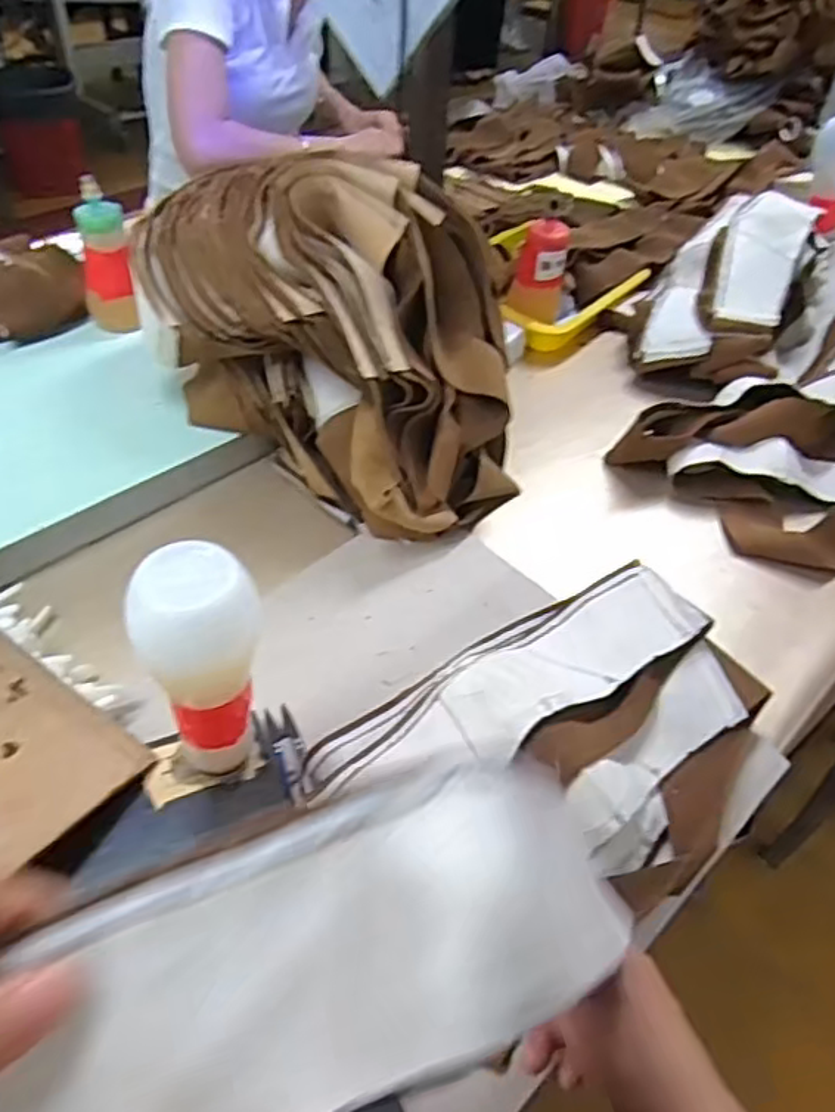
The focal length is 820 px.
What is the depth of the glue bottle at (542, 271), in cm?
97.4
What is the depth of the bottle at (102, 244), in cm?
89.2
